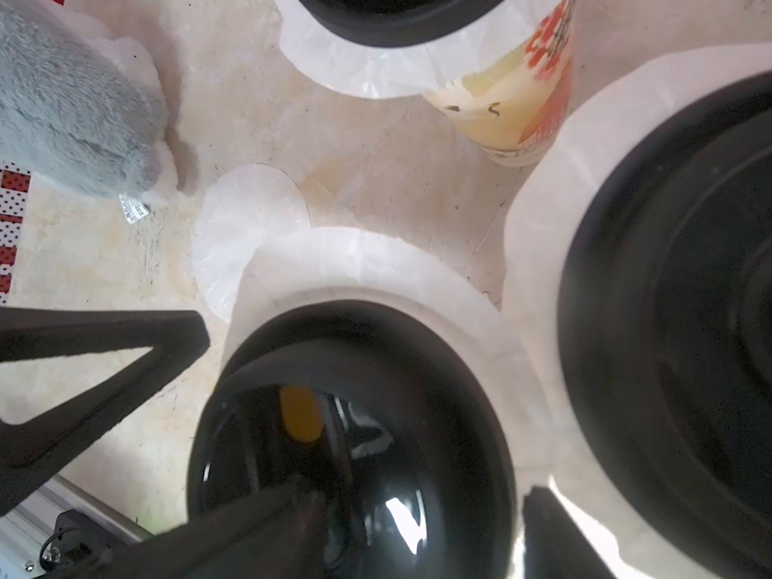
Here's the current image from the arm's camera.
If a function returns true when its first argument is nearer the camera, does `check(the round black plastic lid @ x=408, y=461, the grey plush toy)` return true? Yes.
As a shutter curtain closes across the frame starting from the right, which is hidden last, the round black plastic lid or the grey plush toy? The grey plush toy.
Starting at the round black plastic lid in the picture, which horizontal direction leads toward the grey plush toy, right or left? Left.
If the two objects were actually the same size, which would look bigger in the image, the grey plush toy or the round black plastic lid? The round black plastic lid.
